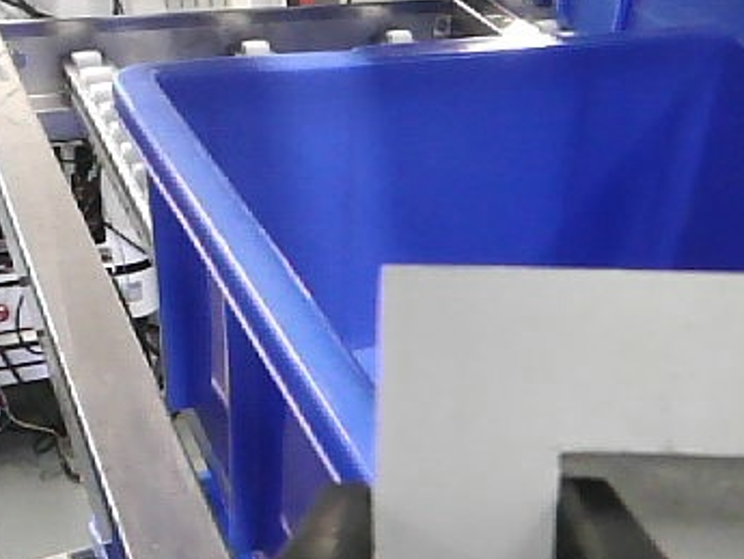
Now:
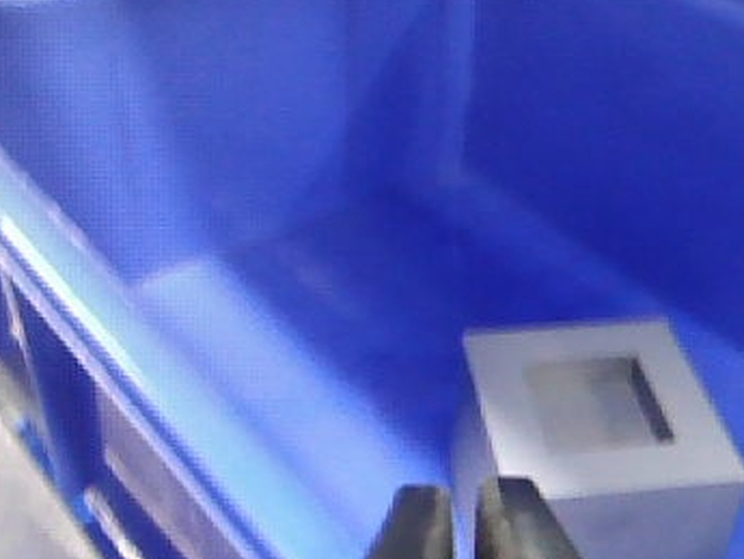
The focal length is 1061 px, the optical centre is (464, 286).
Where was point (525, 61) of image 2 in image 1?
out of view
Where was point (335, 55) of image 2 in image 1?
[559, 158]
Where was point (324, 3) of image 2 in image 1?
[557, 106]
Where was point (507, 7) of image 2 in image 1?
[740, 133]
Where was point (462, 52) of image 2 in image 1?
[685, 173]
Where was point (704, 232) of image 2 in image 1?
out of view
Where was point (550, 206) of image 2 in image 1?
out of view
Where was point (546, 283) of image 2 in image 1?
out of view
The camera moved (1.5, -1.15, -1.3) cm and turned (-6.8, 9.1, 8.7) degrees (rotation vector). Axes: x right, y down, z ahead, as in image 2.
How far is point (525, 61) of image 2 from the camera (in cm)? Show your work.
In image 1: out of view, so can't triangulate
Depth: about 61.3 cm
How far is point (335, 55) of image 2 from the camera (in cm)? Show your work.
In image 1: (559, 158)
Lens distortion: small
Without the rotation = (559, 158) rotated by (6.8, -9.1, -8.7) degrees = (360, 28)
Disparity in y = 28 - 55 = -27 px
Pixels from centre = 28 - 286 = -258 px
Depth = (focal length * move down - pixels from centre * move ahead) / disparity = (1061 * (-1.15) - (-258) * (-1.3)) / (-27) = (-1220.15 - 335.4) / (-27) = -1555.55 / (-27) = 57.6 cm
